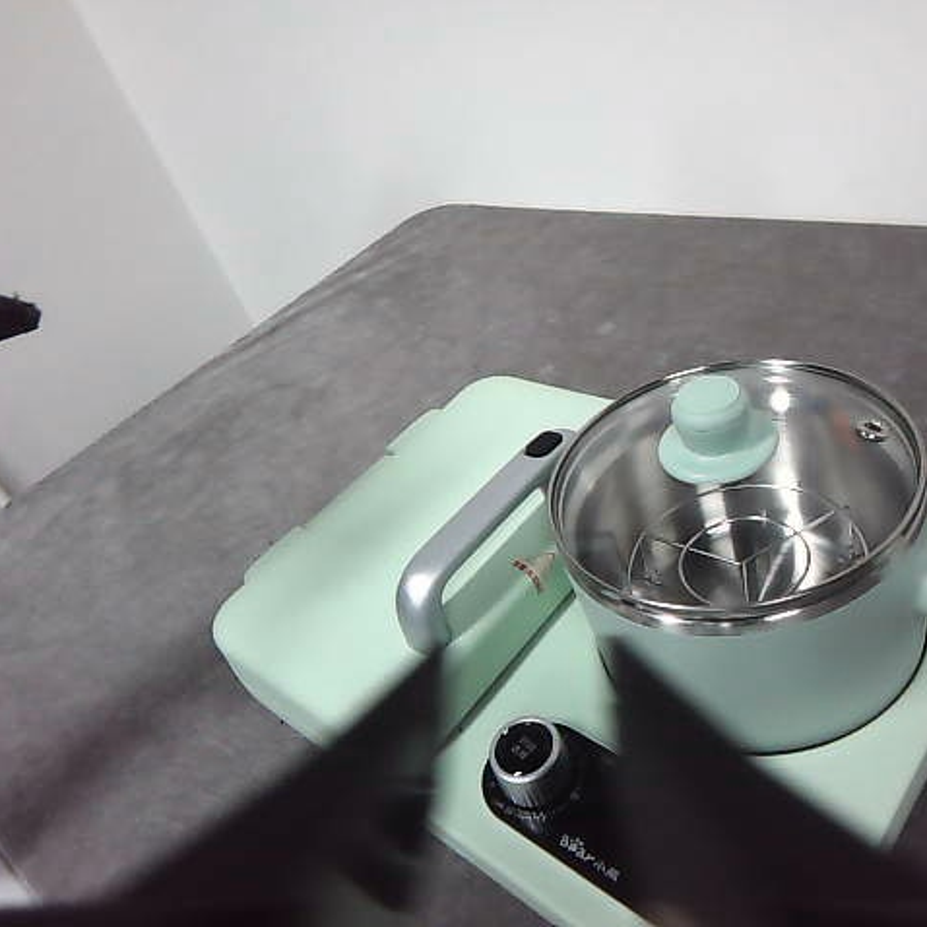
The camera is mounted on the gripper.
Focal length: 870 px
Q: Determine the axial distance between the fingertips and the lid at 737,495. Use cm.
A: 24.5 cm
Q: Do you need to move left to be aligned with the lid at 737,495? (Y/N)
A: N
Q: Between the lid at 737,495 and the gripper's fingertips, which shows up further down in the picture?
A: the gripper's fingertips
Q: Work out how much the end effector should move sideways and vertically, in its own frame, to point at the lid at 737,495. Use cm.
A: right 9.3 cm, then down 8.1 cm
